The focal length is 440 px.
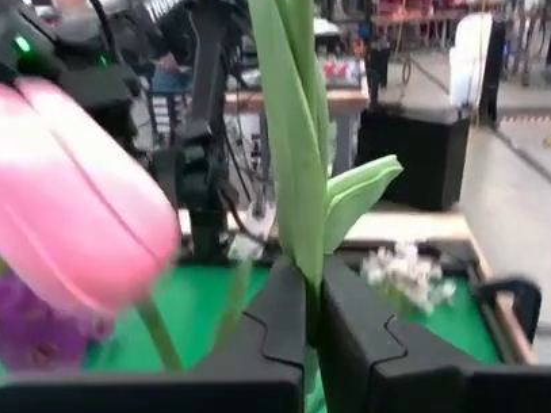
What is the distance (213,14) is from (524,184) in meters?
3.08

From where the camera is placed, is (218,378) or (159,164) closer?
(218,378)

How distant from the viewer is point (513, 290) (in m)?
0.56

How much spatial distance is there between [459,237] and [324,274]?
661 mm

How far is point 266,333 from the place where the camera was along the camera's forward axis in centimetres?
6.7

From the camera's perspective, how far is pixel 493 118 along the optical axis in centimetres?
424.8

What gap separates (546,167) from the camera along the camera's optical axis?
331.7 cm

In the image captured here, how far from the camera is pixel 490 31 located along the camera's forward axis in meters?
3.89

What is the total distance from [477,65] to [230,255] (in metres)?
4.08

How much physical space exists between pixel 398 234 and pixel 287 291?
0.66 metres

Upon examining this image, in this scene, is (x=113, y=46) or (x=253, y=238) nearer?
(x=113, y=46)

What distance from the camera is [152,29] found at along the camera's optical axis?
1.497ft

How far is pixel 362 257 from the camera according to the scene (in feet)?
2.15

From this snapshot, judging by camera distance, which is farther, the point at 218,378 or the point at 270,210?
the point at 270,210

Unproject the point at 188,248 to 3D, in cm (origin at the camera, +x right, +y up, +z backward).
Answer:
(-13.5, -6.5, -67.8)

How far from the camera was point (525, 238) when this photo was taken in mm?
2451

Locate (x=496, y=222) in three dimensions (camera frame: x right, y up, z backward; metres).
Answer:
(1.286, -0.095, -2.618)

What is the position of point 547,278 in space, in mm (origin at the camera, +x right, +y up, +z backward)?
(1282, -339, -2121)

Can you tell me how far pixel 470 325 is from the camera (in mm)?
522

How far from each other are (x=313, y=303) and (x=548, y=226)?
2902 mm

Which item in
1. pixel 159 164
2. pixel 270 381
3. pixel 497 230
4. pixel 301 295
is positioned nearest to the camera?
pixel 270 381

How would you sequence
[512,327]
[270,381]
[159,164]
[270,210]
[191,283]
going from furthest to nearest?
[270,210], [191,283], [512,327], [159,164], [270,381]

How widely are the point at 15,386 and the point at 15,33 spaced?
36.5 cm
